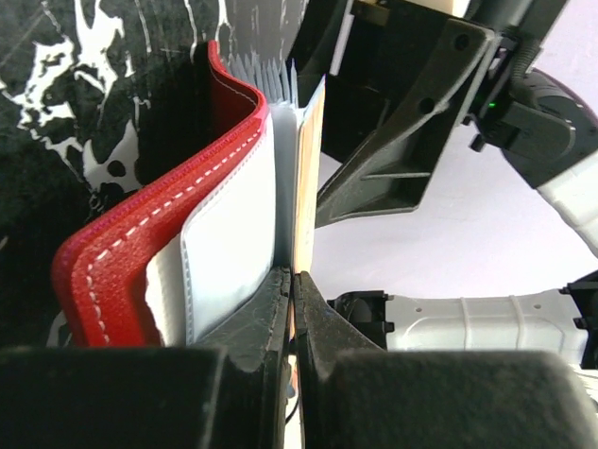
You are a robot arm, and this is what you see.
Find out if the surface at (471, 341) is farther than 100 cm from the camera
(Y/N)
N

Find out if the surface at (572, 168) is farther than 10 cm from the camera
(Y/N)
Y

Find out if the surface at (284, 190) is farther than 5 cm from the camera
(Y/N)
Y

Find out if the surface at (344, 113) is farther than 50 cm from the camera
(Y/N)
N

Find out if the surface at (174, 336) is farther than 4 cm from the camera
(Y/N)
Y

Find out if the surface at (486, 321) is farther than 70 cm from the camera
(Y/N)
N

